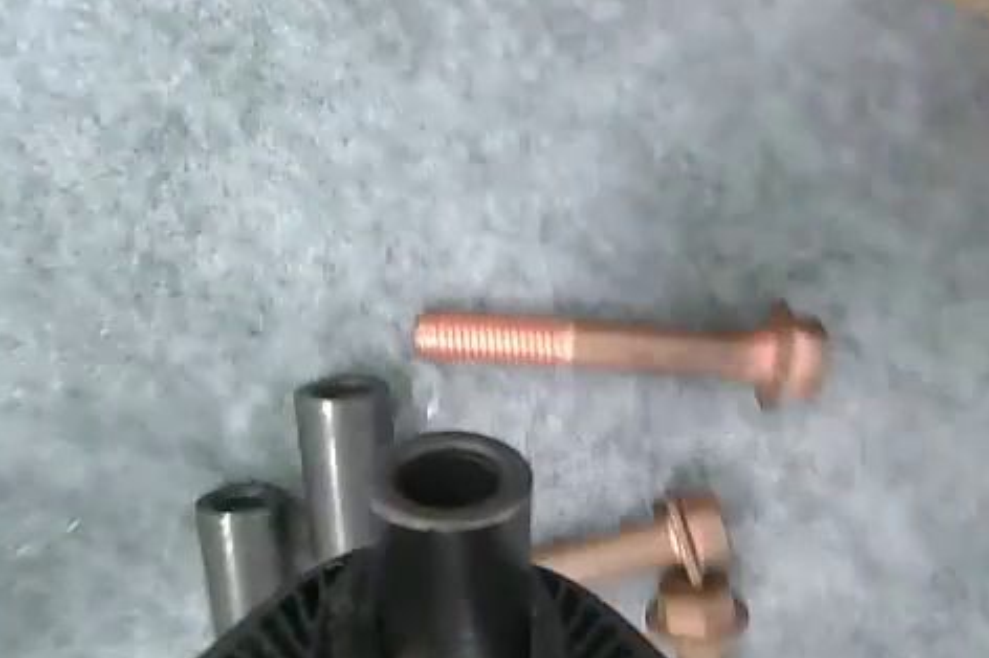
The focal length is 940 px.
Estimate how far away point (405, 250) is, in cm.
17.7
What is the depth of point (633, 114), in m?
0.17
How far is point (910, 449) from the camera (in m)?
0.19
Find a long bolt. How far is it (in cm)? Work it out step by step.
Location: (776, 357)
Edges: (500, 363), (826, 352)
Span in pixels = √((826 − 500)² + (363 − 352)²) = 326 px
Physical span ≈ 5.9 cm
Depth = focal length × physical span / span in pixels = 940 × 5.9 / 326 = 17.0 cm
